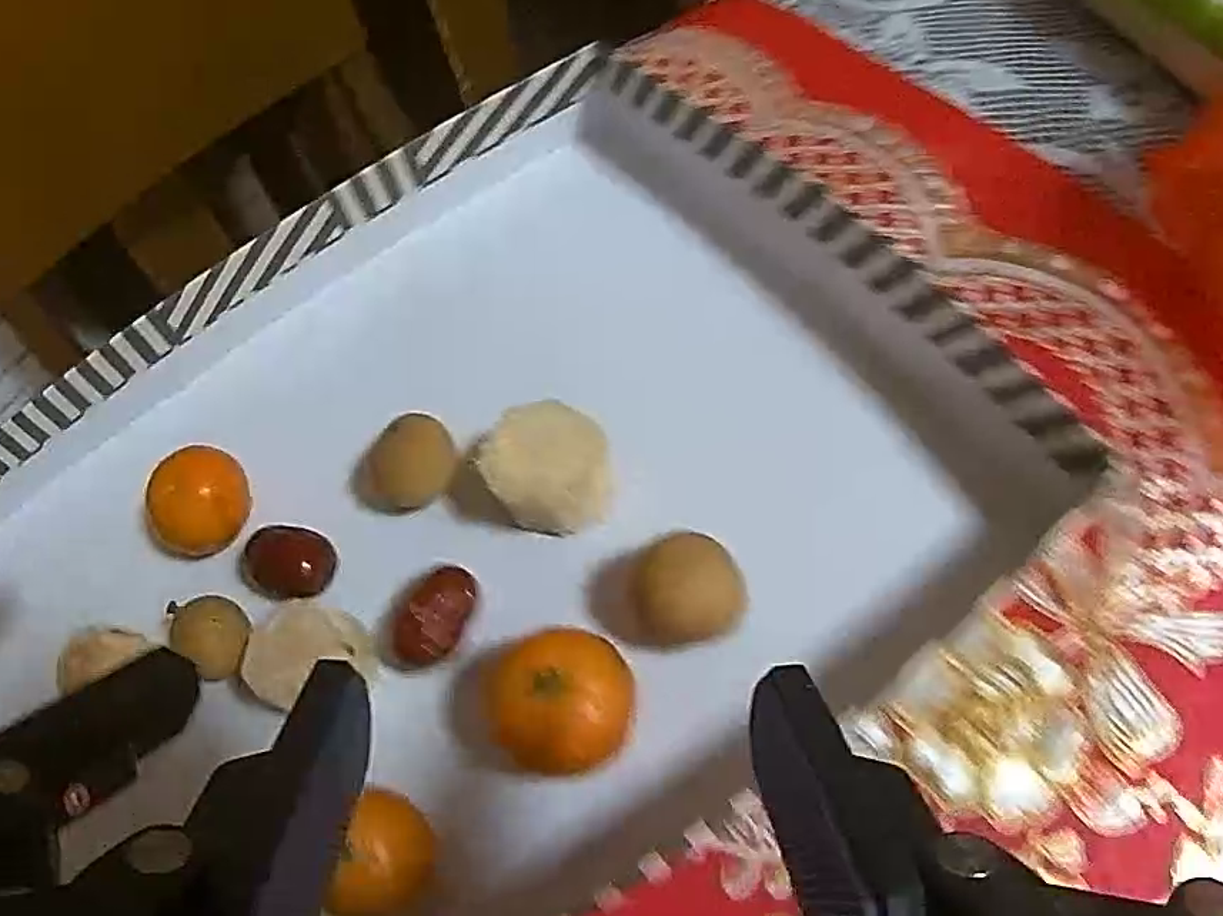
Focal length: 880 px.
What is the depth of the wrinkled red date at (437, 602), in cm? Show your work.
Real size ~ 2.8 cm
Opposite edges: (409, 666), (453, 567)
Size in the image = sqrt((453 - 409)**2 + (666 - 567)**2) = 108 px
Distance from the camera = focal length * real size / size in the image = 880 * 2.8 / 108 = 22.8 cm
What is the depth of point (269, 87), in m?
0.600
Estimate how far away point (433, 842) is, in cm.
18.5
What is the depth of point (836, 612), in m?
0.207
